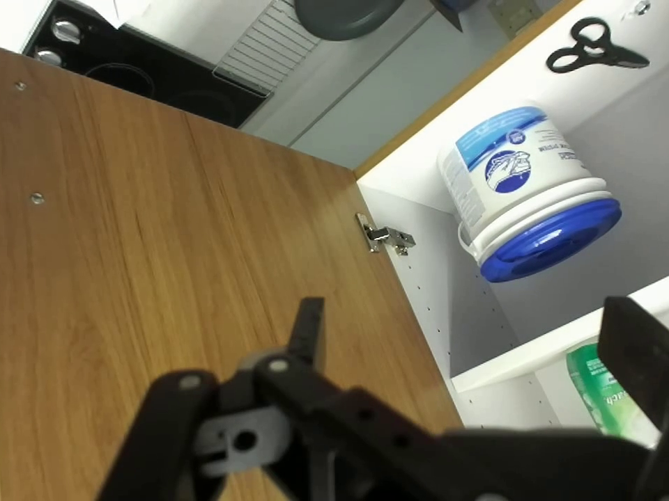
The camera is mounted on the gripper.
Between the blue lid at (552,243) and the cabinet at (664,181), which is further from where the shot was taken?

The cabinet

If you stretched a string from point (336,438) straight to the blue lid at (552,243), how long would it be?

60.0 centimetres

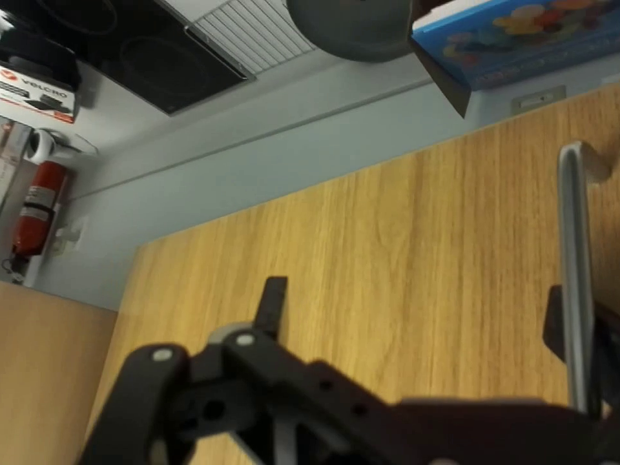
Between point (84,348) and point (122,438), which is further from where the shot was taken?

Point (84,348)

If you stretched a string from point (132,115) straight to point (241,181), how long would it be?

41.9 centimetres

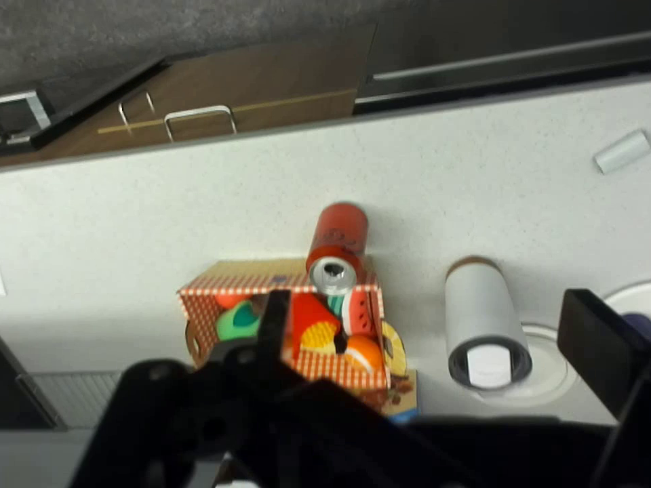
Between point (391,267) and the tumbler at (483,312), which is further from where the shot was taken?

Point (391,267)

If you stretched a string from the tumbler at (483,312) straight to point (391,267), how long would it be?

16.7 centimetres

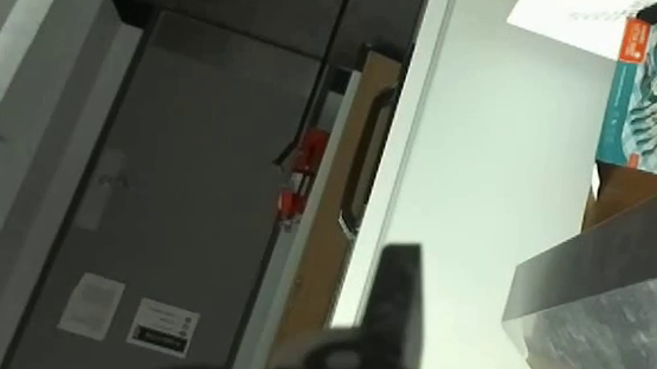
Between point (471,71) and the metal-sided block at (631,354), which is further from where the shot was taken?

Point (471,71)

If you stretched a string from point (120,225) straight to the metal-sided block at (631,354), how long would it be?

417.0 centimetres

